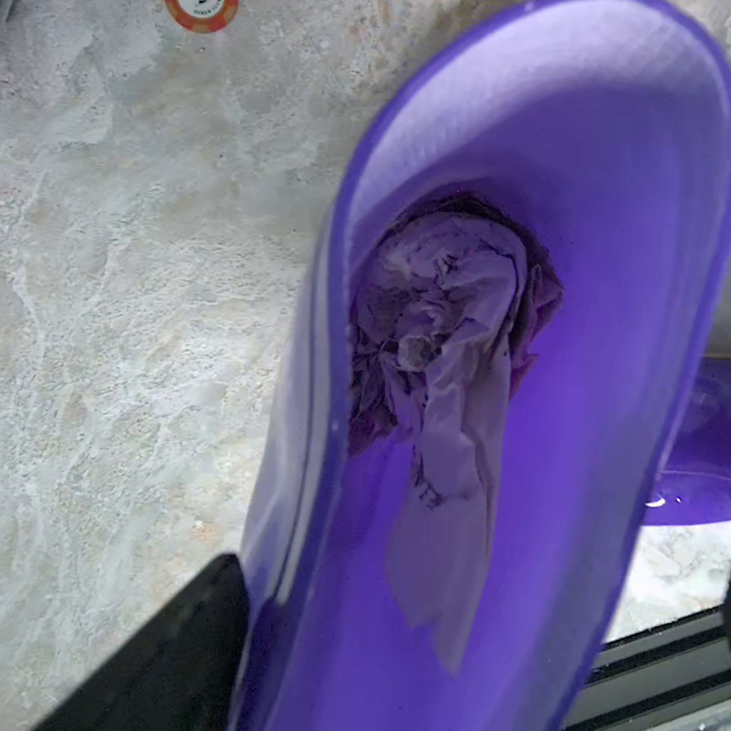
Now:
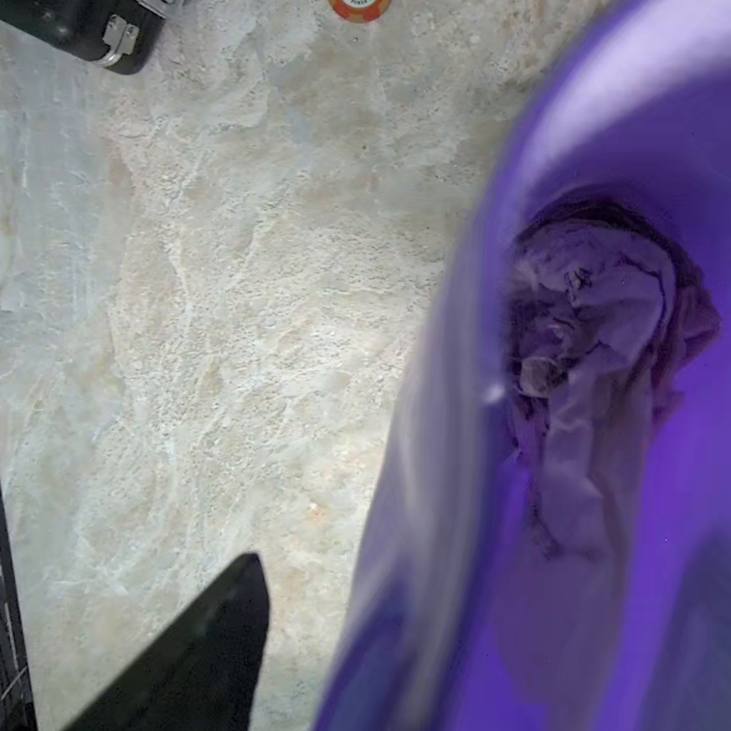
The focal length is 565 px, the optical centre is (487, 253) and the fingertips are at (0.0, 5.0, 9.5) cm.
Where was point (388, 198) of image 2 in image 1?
[250, 205]
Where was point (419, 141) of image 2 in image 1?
[278, 146]
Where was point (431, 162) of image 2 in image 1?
[292, 165]
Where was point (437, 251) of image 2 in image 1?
[305, 252]
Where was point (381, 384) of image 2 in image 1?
[260, 390]
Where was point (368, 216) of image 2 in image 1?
[232, 224]
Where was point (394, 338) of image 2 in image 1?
[270, 342]
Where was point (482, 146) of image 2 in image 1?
[342, 148]
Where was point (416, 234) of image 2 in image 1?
[283, 237]
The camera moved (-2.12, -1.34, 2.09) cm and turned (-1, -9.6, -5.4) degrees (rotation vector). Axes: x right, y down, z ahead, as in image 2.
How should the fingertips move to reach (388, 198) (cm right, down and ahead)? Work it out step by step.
In image 1: (250, 205)
Lens distortion: small
With the camera's turn undone = (250, 205) rotated by (1, 9.6, 5.4) degrees = (360, 181)
Parallax in x = 360 - 388 = -28 px
Pixels from centre = 360 - 487 = -127 px
Depth = (focal length * move right - pixels from centre * move ahead) / parallax = (565 * (-2.12) - (-127) * 2.09) / (-28) = (-1197.8 - (-265.43)) / (-28) = -932.37 / (-28) = 33.3 cm
Right of the camera ≈ -5.9 cm
Down from the camera ≈ -3.0 cm
From the fingertips = (right, down, depth) - fingertips = (-5.9, -3.0, 33.3) - (0.0, 5.0, 9.5) = (-5.9, -8.0, 23.8) cm
If I closed now, would that point be between the fingertips? no
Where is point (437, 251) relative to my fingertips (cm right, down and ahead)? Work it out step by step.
In image 1: (305, 252)
Lens distortion: small
With the camera's turn undone = (305, 252) rotated by (1, 9.6, 5.4) degrees = (406, 230)
Parallax in x = 406 - 437 = -31 px
Pixels from centre = 406 - 487 = -81 px
Depth = (focal length * move right - pixels from centre * move ahead) / parallax = (565 * (-2.12) - (-81) * 2.09) / (-31) = (-1197.8 - (-169.29)) / (-31) = -1028.51 / (-31) = 33.2 cm
Right of the camera = (x - centre x) * depth / focal length = (437 - 487) * 33.2 / 565 = -2.9 cm
Down from the camera = (y - centre y) * depth / focal length = (251 - 253) * 33.2 / 565 = -0.1 cm
From the fingertips = (right, down, depth) - fingertips = (-2.9, -0.1, 33.2) - (0.0, 5.0, 9.5) = (-2.9, -5.1, 23.7) cm
If I closed now, would that point be between the fingertips? no
